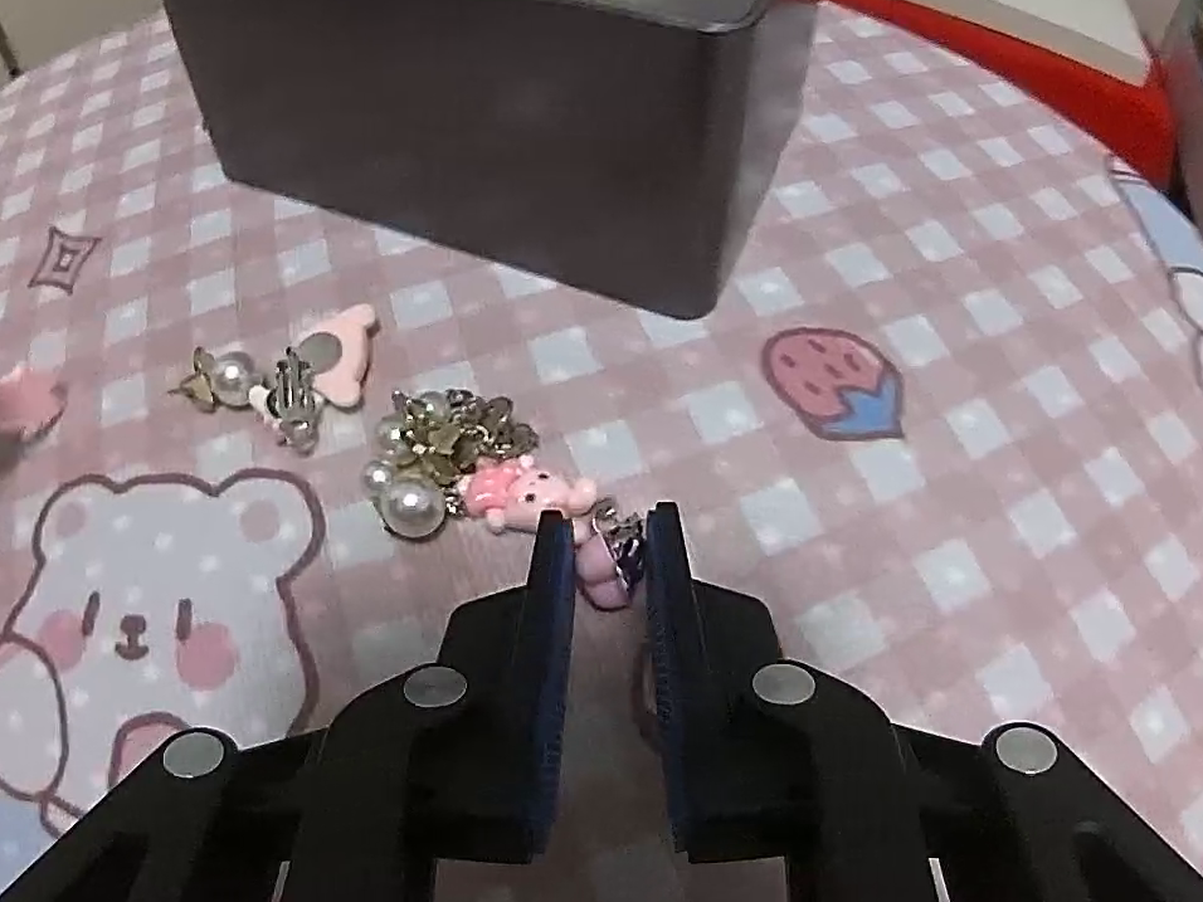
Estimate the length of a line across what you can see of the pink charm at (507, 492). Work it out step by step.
Physical size ≈ 2.4 cm
Endpoints: (458, 485), (592, 505)
Size in pixels = √((592 − 458)² + (505 − 485)²) = 135 px
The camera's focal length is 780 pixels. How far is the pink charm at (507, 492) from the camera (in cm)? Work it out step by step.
Distance from the camera = focal length × physical size / size in pixels = 780 × 2.4 / 135 = 13.9 cm
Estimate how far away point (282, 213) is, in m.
0.188
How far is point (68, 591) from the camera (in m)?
0.123
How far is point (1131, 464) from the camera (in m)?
0.141
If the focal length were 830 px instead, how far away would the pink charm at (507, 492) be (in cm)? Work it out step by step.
Distance from the camera = focal length × physical size / size in pixels = 830 × 2.4 / 135 = 14.8 cm
